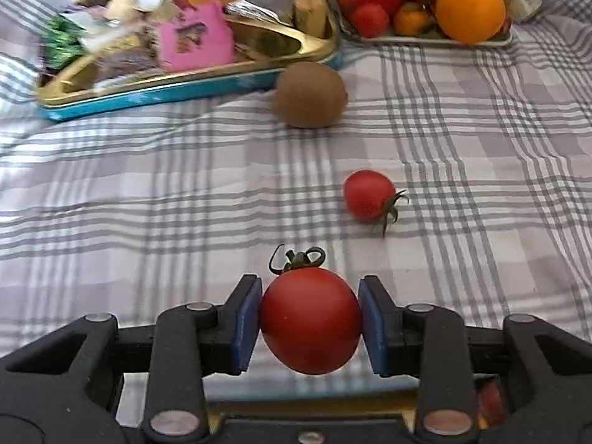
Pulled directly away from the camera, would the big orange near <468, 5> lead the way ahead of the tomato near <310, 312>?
yes
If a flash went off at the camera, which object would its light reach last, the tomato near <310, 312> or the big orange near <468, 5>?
the big orange
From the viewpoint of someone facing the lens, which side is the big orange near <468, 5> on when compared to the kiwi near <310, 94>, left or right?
left
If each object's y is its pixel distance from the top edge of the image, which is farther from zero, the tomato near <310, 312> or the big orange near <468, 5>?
the tomato
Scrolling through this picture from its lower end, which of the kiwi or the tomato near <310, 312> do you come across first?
the tomato
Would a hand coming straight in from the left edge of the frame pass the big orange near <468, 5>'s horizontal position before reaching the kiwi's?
no
